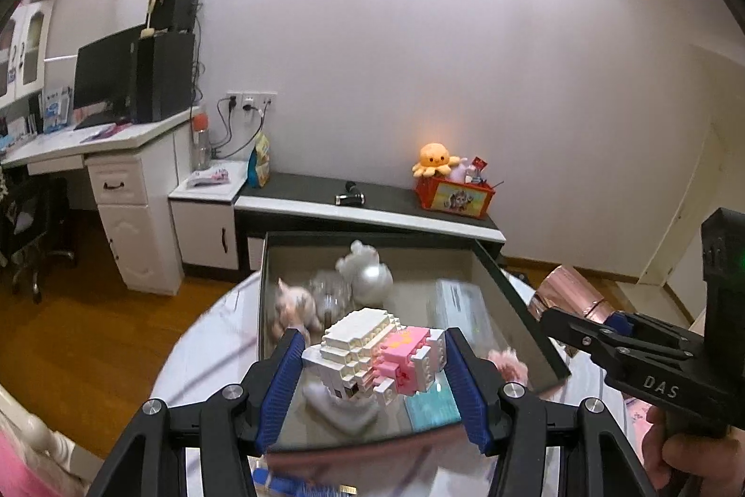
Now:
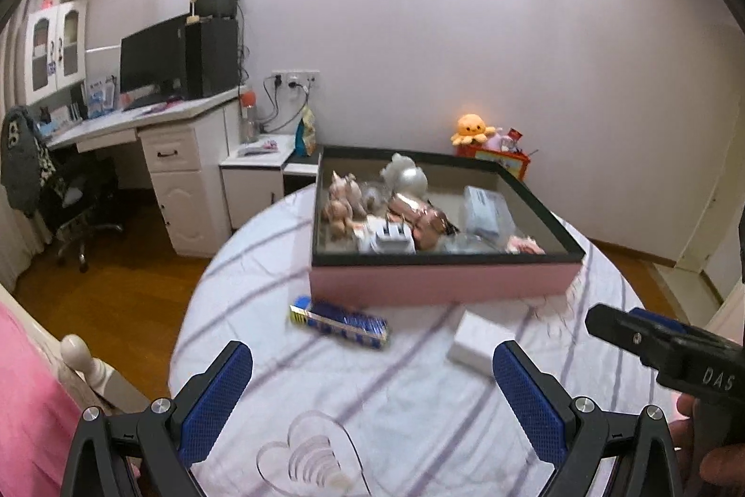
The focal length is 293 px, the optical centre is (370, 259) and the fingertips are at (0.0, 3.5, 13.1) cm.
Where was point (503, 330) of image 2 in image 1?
[474, 480]
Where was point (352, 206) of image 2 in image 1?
[307, 325]
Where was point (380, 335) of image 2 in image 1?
out of view
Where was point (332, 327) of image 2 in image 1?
out of view
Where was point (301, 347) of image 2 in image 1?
out of view
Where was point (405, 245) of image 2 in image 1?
[366, 412]
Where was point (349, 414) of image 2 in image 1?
out of view
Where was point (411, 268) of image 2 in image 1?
[377, 446]
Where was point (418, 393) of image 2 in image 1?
out of view
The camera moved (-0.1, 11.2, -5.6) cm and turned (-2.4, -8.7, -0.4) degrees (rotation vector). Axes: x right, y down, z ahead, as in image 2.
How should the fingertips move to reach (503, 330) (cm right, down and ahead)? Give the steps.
Match in image 1: (474, 480)
Lens distortion: too large to triangulate
Depth ~ 21.9 cm
Right of the camera ~ 11.0 cm
Down from the camera ~ 5.8 cm
Offset = (right, down, depth) - fingertips = (11.0, 5.8, 21.9) - (0.0, 3.5, 13.1) = (11.0, 2.3, 8.8) cm
Between the fingers? no
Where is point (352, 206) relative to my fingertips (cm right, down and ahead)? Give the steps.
Match in image 1: (307, 325)
Lens distortion: small
Corrected for the turn = (307, 325) rotated by (2.4, 8.7, 0.4) degrees = (352, 311)
Parallax in y = 311 - 206 = 105 px
Pixels from centre = 311 - 259 = 52 px
Depth = (focal length * move down - pixels from centre * move ahead) / parallax = (293 * 11.2 - 52 * (-5.6)) / 105 = (3281.6 - (-291.2)) / 105 = 3572.8 / 105 = 34.0 cm
Right of the camera = (x - centre x) * depth / focal length = (352 - 370) * 34.0 / 293 = -2.1 cm
Down from the camera = (y - centre y) * depth / focal length = (206 - 259) * 34.0 / 293 = -6.2 cm
Offset = (right, down, depth) - fingertips = (-2.1, -6.2, 34.0) - (0.0, 3.5, 13.1) = (-2.1, -9.7, 20.9) cm
Between the fingers? no
